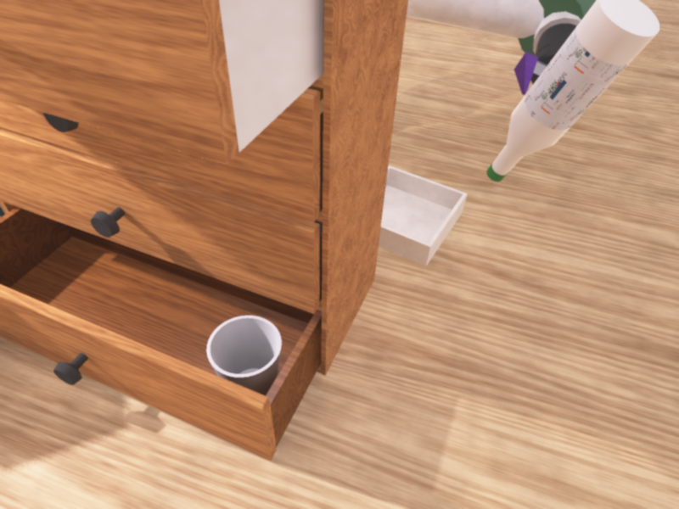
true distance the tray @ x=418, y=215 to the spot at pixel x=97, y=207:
46 cm
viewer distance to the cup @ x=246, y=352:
53 cm
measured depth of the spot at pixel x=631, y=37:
53 cm
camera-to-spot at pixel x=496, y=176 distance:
79 cm
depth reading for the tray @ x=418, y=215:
77 cm
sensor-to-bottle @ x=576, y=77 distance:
59 cm
